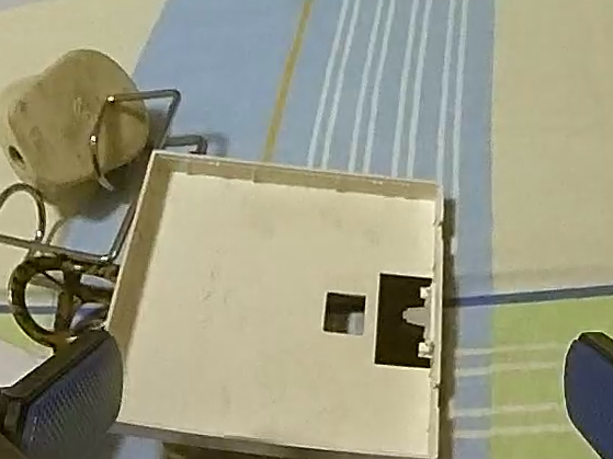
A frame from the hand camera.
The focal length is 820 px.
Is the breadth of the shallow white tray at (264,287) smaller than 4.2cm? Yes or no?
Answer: No
